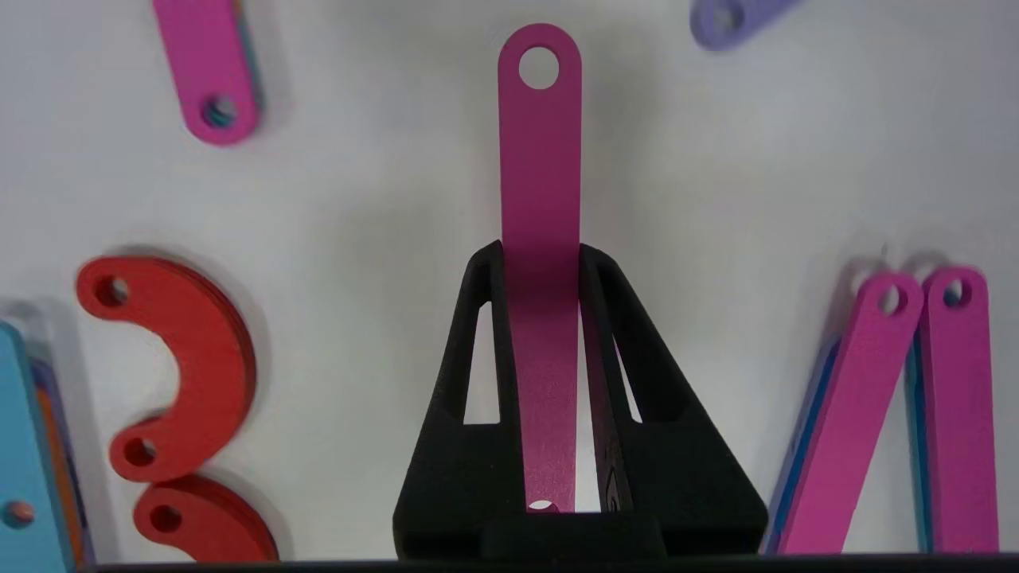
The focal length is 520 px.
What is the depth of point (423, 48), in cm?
15.2
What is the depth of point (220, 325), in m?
0.152
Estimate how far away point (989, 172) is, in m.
0.166
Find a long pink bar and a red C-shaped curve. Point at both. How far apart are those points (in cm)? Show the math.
Long pink bar: at (879, 333), depth: about 15.9 cm
Red C-shaped curve: at (143, 291), depth: about 14.9 cm
Offset in the image plane: about 22.4 cm
Depth offset = 15.9 - 14.9 = 1.0 cm
Total distance = sqrt(offset in the image plane^2 + depth offset^2) = sqrt(22.4^2 + 1.0^2) = 22.4 cm
